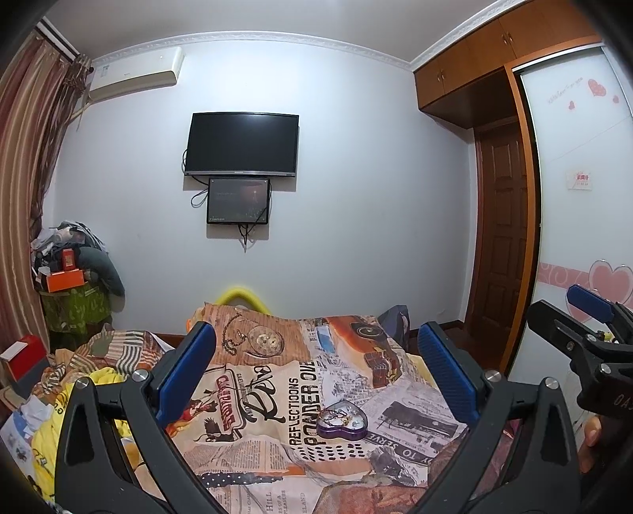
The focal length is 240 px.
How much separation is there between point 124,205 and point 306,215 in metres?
1.333

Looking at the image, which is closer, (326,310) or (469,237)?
(326,310)

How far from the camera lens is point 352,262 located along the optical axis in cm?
176.7

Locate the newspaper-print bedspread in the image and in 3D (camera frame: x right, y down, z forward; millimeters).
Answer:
(277,395), at (-92, 325, 488)

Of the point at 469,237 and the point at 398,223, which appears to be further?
the point at 469,237

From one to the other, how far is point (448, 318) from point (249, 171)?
87.42 inches

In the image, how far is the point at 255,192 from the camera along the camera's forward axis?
1460mm

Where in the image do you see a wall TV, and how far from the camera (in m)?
[242, 144], 1.394 m

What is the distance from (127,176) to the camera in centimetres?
126.4

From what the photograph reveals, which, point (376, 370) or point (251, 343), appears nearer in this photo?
point (376, 370)

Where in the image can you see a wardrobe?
(495, 71)

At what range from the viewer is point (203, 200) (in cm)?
144.8

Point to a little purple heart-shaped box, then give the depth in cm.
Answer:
(342, 425), 38.5 cm

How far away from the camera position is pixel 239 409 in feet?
1.345

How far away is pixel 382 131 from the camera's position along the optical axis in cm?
169.5

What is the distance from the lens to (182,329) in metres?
1.506

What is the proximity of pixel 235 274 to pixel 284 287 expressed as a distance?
0.346 meters

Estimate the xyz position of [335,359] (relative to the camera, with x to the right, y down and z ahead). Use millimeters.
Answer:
(62, 353, 768)

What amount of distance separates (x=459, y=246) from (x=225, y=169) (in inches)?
82.82

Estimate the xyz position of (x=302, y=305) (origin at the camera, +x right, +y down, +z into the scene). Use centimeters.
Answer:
(-10.7, 36.0, 171.5)

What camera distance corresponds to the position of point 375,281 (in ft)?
6.041
